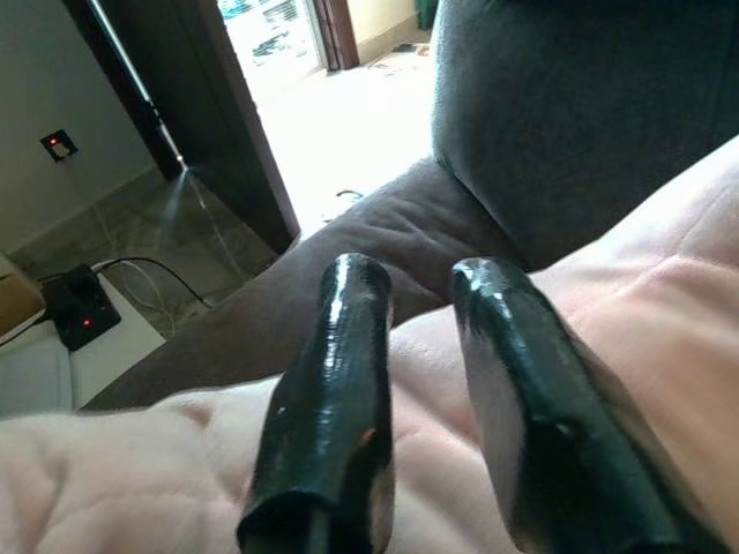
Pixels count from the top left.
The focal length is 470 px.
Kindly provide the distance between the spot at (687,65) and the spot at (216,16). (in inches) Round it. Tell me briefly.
The actual distance between the spot at (687,65) and the spot at (216,16) is close to 31in.

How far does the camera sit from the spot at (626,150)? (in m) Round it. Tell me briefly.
The distance from the camera to the spot at (626,150) is 0.36m.

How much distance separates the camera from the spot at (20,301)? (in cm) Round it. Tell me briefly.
The z-distance from the camera to the spot at (20,301) is 82cm.

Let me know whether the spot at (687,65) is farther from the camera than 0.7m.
Nope.

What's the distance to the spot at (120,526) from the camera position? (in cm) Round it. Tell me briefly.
The distance from the camera to the spot at (120,526) is 8cm.

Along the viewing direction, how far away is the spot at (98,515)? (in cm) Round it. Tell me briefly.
The range from the camera to the spot at (98,515) is 8cm.

